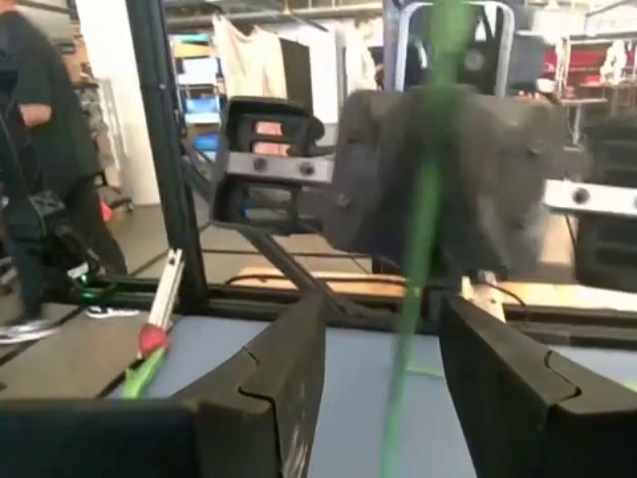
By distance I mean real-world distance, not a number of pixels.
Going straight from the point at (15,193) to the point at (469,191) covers 792 millimetres.
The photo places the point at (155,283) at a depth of 754 millimetres.
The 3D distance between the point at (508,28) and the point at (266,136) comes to 113 millimetres.
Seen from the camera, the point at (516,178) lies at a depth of 135 millimetres.
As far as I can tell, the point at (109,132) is 4057 millimetres from the camera.
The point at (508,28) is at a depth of 175 millimetres.
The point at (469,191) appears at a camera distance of 112 millimetres.
